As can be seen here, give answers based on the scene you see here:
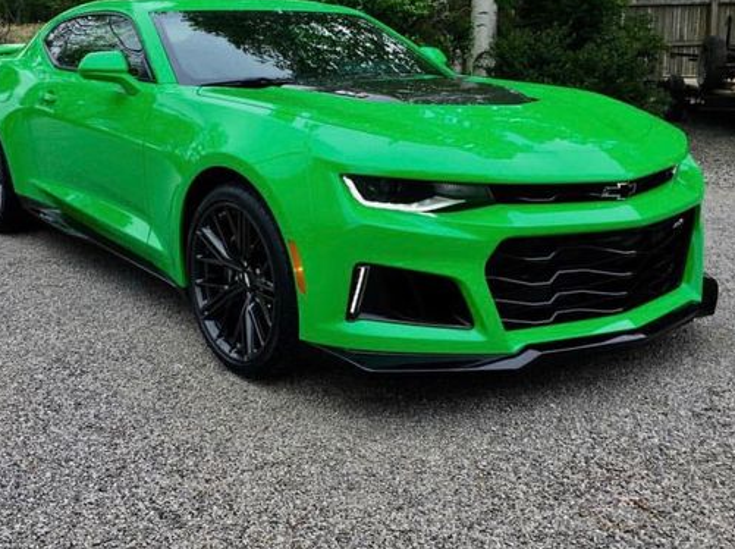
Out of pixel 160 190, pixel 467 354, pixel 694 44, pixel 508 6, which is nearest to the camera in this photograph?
pixel 467 354

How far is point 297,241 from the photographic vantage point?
3.28 meters

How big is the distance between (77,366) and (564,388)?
6.34 feet

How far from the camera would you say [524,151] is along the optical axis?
10.9ft

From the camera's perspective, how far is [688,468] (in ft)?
9.87

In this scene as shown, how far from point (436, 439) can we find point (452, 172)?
0.88m

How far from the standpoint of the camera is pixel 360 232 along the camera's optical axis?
10.3ft

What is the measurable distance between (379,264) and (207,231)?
0.92 metres

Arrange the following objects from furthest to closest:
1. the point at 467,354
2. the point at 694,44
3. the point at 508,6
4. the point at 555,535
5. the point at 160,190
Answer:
the point at 694,44, the point at 508,6, the point at 160,190, the point at 467,354, the point at 555,535

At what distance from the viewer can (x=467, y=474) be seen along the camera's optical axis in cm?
296

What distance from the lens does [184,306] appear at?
15.4ft

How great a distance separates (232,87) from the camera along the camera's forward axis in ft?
13.3

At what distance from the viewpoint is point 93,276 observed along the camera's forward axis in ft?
17.1

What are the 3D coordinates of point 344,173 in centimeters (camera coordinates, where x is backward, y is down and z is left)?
(-318, -34, 8)

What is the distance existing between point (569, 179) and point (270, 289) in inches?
44.8

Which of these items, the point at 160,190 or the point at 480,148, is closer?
the point at 480,148

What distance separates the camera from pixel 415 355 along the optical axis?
10.5ft

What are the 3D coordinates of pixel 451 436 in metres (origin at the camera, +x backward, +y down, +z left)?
(-3.22, 0.54, -0.28)

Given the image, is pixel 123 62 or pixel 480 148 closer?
pixel 480 148

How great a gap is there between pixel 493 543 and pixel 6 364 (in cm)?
225

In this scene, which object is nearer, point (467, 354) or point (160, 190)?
point (467, 354)

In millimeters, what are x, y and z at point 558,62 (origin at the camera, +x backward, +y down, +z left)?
(-10407, -2297, -2061)

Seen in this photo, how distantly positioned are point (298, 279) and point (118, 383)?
0.91 m
